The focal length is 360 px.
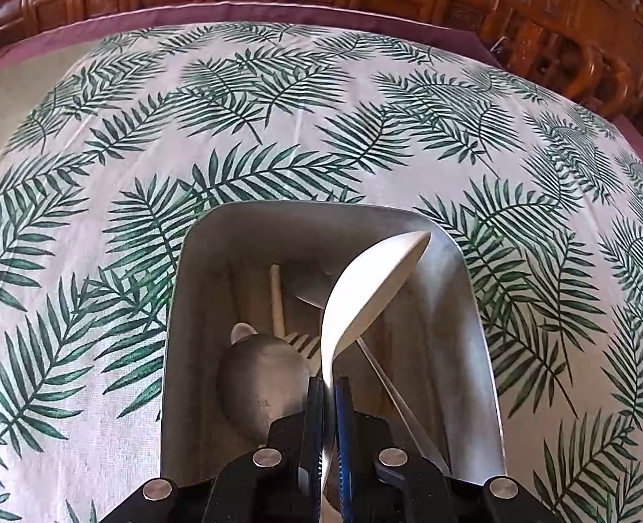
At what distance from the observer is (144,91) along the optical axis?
29.7 centimetres

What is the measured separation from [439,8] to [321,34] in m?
0.780

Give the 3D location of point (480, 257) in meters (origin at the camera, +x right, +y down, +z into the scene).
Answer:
(0.109, -0.004, 0.226)

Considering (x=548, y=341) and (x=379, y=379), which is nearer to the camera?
(x=379, y=379)

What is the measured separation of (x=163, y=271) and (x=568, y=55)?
0.910 metres

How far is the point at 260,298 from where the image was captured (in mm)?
183

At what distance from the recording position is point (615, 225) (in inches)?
11.68

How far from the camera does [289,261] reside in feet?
0.614

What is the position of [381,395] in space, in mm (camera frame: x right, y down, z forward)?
(29, 65, 163)

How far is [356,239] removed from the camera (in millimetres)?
172

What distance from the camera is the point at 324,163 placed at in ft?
0.840

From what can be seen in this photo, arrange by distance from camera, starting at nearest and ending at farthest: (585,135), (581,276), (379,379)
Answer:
1. (379,379)
2. (581,276)
3. (585,135)

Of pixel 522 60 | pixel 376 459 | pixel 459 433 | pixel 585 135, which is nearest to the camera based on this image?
pixel 376 459

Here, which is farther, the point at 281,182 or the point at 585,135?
the point at 585,135

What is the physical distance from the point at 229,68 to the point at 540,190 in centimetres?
34.0

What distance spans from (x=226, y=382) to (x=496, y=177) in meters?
0.276

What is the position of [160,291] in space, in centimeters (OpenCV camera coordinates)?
(-8.9, 1.5, 18.0)

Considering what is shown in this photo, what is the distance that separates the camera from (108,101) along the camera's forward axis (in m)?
0.284

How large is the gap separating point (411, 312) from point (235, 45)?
1.262 ft

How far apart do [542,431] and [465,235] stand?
14.0 centimetres

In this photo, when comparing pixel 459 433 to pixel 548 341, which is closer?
pixel 459 433

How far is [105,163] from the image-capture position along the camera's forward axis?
232 millimetres

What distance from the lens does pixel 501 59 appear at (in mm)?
834
